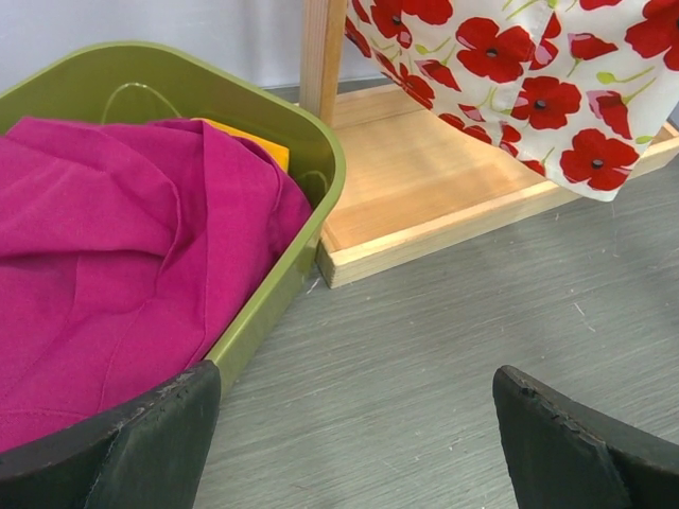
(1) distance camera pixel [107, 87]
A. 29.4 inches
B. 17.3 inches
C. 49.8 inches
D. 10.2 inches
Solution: B. 17.3 inches
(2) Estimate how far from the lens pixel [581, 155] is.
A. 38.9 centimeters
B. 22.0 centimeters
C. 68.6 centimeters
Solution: A. 38.9 centimeters
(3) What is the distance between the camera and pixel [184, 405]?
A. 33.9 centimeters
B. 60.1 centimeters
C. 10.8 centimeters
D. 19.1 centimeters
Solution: C. 10.8 centimeters
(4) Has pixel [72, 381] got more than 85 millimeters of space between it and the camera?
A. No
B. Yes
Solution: B. Yes
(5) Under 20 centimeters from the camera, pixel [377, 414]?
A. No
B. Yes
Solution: A. No
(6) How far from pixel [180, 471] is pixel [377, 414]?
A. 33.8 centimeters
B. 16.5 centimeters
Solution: A. 33.8 centimeters
